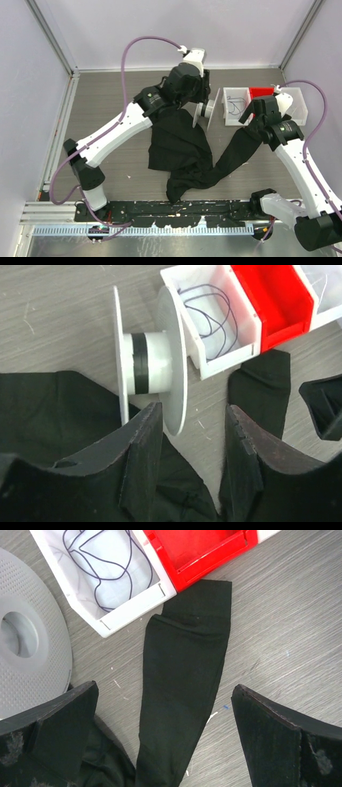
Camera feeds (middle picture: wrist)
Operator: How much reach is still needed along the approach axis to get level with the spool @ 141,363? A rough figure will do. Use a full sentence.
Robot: Ignoring sideways offset, the spool @ 141,363 is ahead of the fingertips along the approach axis by 0.16 m.
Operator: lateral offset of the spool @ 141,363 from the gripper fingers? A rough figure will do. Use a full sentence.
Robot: The left-right offset of the spool @ 141,363 with respect to the end effector is 0.06 m left.
